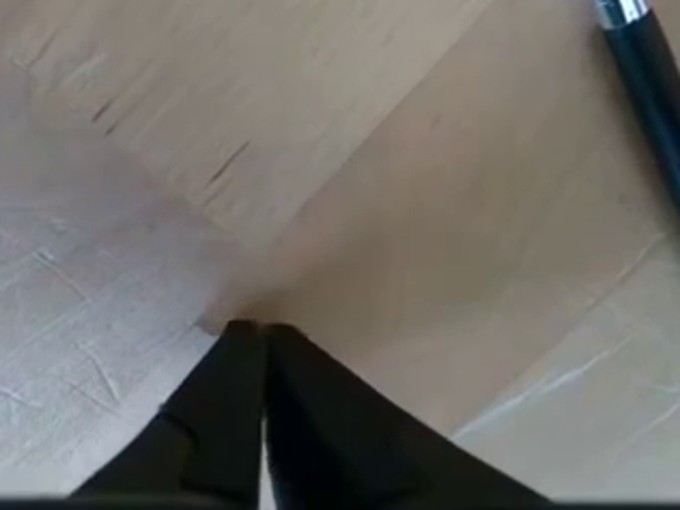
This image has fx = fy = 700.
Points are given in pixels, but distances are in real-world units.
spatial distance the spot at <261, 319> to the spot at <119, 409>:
27 mm
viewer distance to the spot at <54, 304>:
97 mm
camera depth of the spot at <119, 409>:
107 mm
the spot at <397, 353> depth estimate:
112 mm
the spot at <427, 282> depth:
108 mm
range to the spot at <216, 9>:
86 mm
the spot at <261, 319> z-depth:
105 mm
